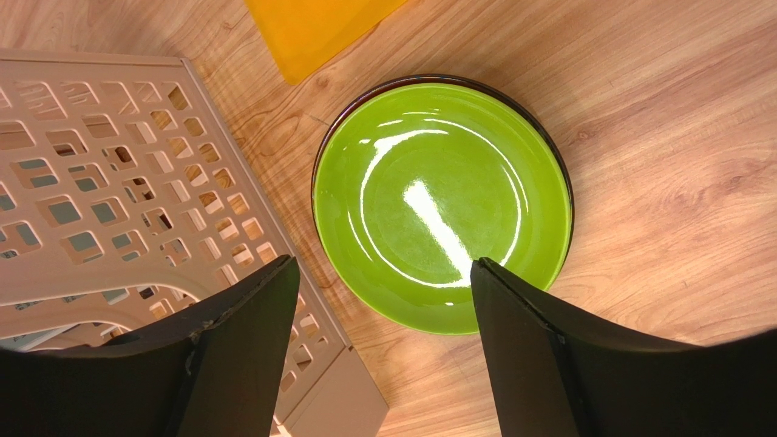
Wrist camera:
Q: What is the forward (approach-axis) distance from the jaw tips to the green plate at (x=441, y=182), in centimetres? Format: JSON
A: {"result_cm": 8.2}
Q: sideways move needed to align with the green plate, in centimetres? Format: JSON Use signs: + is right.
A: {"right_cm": 3.5}
